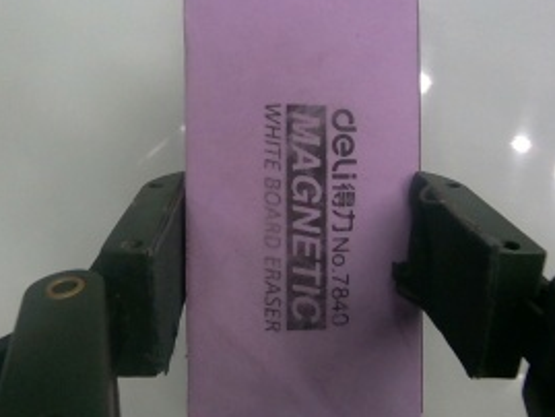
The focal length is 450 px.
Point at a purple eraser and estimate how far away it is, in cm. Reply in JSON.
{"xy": [300, 17], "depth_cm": 8.6}
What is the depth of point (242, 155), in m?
0.09
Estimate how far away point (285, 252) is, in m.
0.09
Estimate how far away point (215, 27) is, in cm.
8.5
